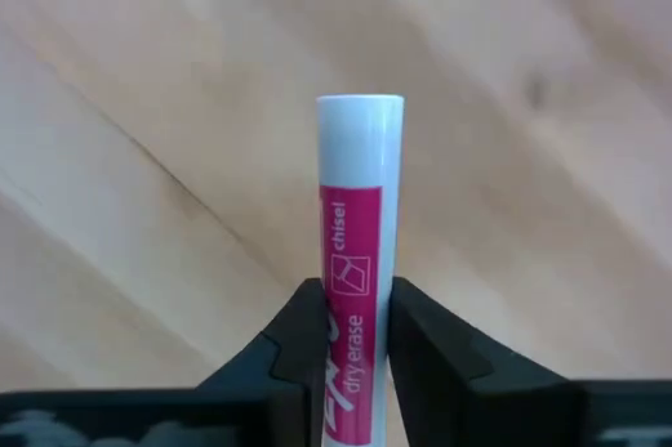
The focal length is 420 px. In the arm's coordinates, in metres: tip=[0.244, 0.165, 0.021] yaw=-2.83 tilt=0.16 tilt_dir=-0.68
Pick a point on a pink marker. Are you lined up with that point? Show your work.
Pink marker: at (356, 258)
Going straight down, the gripper lands at: (363, 299)
Offset right in the picture ≈ -0.002 m
Offset up in the picture ≈ 0.016 m
Picture right, in the arm's axes = (cos(yaw), sin(yaw)) = (cos(-2.83), sin(-2.83)) = (-0.952, -0.307)
Picture up, in the arm's axes = (-sin(yaw), cos(yaw)) = (0.307, -0.952)
Move = offset right * picture right + offset up * picture up = -0.002 * (-0.952, -0.307) + 0.016 * (0.307, -0.952) = (0.007, -0.015) m
Target = tip + move = (0.244, 0.165) + (0.007, -0.015) = (0.251, 0.150) m
Distance to move = sqrt(0.007^2 + (-0.015)^2) = 0.017 m
Lined up (within 0.02 m)? 0.017 < 0.02, so yes
